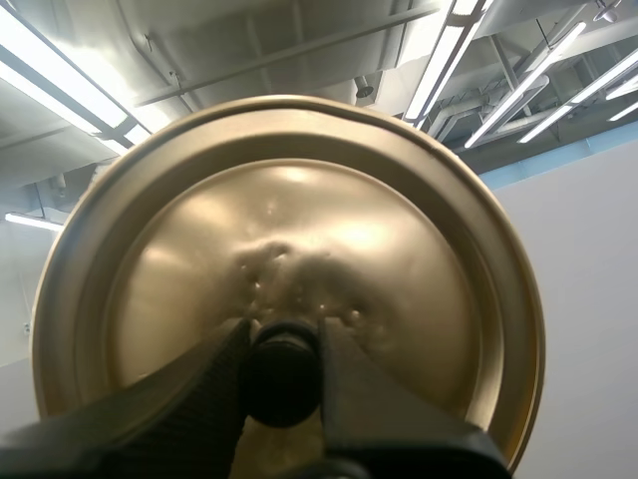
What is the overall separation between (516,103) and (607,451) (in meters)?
4.13

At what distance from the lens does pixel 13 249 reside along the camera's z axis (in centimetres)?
339.9

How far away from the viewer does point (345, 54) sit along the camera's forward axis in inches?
93.69

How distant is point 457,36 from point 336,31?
1.32 m

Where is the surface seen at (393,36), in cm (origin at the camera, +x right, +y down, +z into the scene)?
(40.4, -121.8, 232.0)

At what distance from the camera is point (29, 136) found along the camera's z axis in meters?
2.71

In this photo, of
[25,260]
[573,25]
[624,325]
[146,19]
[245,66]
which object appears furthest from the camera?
[25,260]

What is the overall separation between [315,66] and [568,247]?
2.29 meters

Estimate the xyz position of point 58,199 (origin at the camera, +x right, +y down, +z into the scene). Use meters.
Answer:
(-2.544, -0.376, 3.647)

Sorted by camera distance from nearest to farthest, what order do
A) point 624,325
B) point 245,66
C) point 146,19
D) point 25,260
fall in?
point 624,325 → point 146,19 → point 245,66 → point 25,260

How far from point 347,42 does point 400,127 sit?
2.43 meters

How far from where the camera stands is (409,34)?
7.696ft

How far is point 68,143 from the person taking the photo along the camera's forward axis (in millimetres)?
2884

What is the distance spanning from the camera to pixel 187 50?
2.11 m

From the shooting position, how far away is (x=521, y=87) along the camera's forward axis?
3.49 meters

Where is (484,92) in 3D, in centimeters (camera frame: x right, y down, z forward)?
(169.7, -156.4, 411.6)

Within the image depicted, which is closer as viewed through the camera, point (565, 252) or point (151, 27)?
point (565, 252)

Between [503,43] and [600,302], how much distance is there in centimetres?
375.5

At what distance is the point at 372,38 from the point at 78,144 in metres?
2.30

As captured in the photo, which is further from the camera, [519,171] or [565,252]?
[519,171]

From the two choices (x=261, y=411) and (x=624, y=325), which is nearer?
(x=261, y=411)

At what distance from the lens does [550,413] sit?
1.309 feet

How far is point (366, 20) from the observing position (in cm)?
215.4
